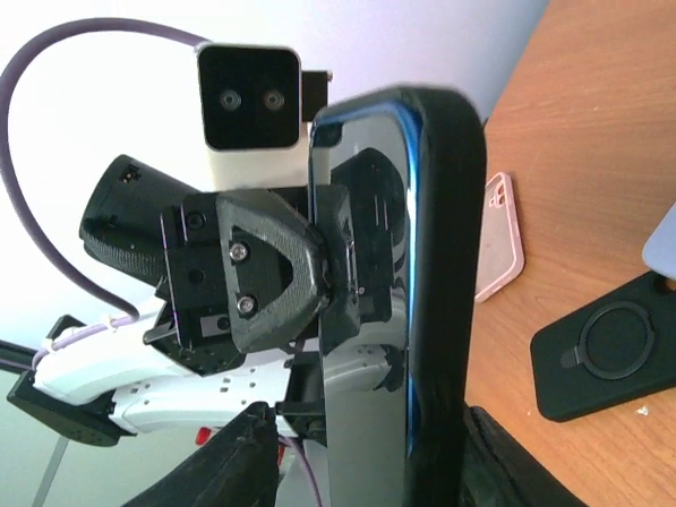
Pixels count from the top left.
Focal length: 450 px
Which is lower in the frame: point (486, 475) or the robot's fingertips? Point (486, 475).
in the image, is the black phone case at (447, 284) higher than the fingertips Yes.
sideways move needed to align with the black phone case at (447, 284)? Right 0.5 in.
